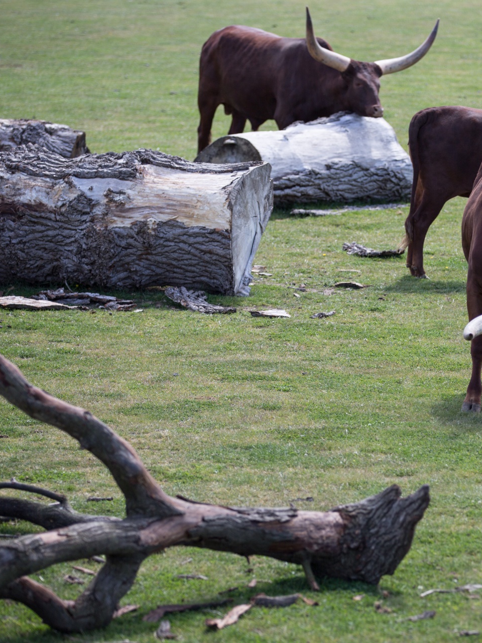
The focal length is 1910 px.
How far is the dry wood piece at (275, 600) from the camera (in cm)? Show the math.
Opposite edges: (251, 600), (298, 599)
Physical span: about 20.5 cm
Span in pixels = sqrt((298 - 251)^2 + (600 - 599)^2) = 47 px
Distance = focal length * physical span / span in pixels = 1910 * 20.5 / 47 = 833.1 cm
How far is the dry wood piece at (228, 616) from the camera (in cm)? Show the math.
Opposite edges: (206, 626), (253, 604)
Physical span: about 22.0 cm
Span in pixels = sqrt((253 - 206)^2 + (626 - 604)^2) = 52 px
Distance = focal length * physical span / span in pixels = 1910 * 22.0 / 52 = 808.1 cm
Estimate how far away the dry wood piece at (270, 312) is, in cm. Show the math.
Opposite edges: (250, 312), (288, 313)
Physical span: about 36.9 cm
Span in pixels = sqrt((288 - 250)^2 + (313 - 312)^2) = 38 px
Distance = focal length * physical span / span in pixels = 1910 * 36.9 / 38 = 1854.7 cm
